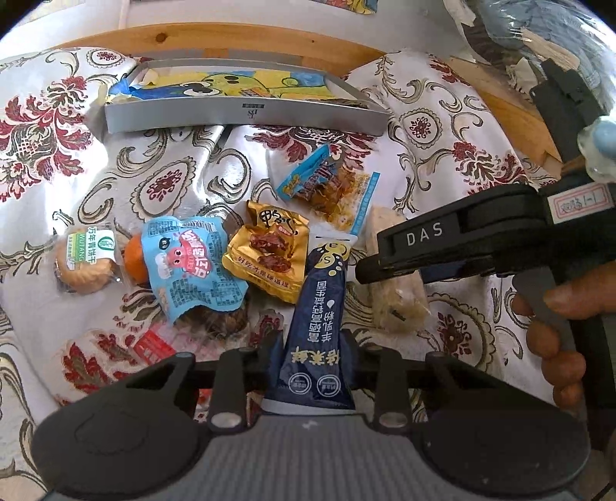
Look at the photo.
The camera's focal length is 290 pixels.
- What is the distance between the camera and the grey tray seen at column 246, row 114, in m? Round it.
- 0.28 metres from the camera.
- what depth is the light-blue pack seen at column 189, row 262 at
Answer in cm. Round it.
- Maybe 17 centimetres.
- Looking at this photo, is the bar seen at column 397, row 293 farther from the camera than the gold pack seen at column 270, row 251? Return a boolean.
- false
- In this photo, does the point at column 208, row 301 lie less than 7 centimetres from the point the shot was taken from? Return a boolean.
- false
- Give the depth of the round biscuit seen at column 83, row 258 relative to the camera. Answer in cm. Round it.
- Looks like 15 centimetres.
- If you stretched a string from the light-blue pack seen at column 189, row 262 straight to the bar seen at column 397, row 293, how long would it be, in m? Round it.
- Looks like 0.14 metres.
